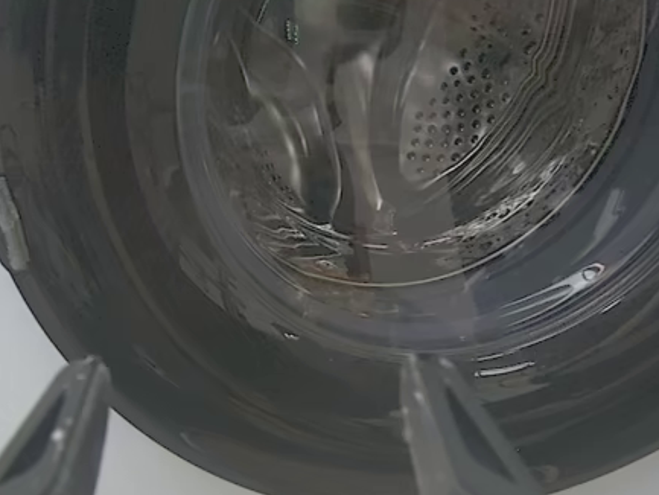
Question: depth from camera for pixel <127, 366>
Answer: around 39.7 cm

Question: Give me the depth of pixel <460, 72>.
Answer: around 43.8 cm

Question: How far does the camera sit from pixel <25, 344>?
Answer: around 40.9 cm

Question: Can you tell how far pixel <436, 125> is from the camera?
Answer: around 45.0 cm

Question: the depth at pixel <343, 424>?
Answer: around 45.0 cm

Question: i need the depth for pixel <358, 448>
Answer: around 45.5 cm

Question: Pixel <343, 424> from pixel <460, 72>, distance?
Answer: around 21.5 cm

